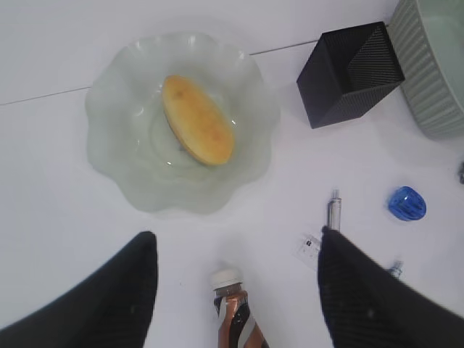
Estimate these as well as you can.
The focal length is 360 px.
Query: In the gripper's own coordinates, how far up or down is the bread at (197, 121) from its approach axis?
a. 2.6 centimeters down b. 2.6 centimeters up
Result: a. 2.6 centimeters down
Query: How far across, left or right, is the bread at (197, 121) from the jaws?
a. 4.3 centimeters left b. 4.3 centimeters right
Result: a. 4.3 centimeters left
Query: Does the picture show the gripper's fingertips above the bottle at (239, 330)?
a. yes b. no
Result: a. yes
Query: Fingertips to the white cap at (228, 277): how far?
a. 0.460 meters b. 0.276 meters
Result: b. 0.276 meters
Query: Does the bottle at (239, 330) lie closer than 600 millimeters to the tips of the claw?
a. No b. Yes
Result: b. Yes
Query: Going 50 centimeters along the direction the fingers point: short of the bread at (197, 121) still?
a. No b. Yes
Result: a. No
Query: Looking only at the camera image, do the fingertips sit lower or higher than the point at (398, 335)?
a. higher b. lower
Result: a. higher
